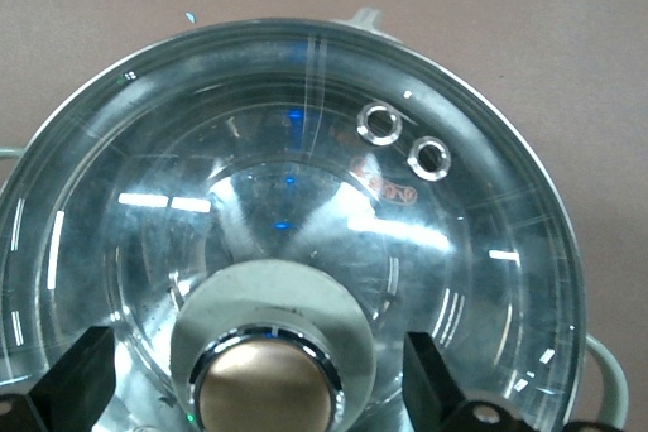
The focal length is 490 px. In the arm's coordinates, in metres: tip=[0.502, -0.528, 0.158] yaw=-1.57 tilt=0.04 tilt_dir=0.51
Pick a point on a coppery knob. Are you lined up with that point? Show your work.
Coppery knob: at (262, 402)
Where the gripper would land: (259, 357)
Error right in the image ≈ 0.004 m
Error up in the image ≈ 0.002 m
Image right, in the arm's axes = (cos(yaw), sin(yaw)) = (cos(-1.57), sin(-1.57)) = (0.001, -1.000)
Image up, in the arm's axes = (-sin(yaw), cos(yaw)) = (1.000, 0.001)
Move = error right × image right + error up × image up = 0.004 × (0.001, -1.000) + 0.002 × (1.000, 0.001) = (0.002, -0.004) m
New position = tip + move = (0.502, -0.528) + (0.002, -0.004) = (0.504, -0.532) m
Distance to move = √(0.002² + (-0.004)²) = 0.004 m
Lined up (within 0.02 m)? 0.004 < 0.02, so yes
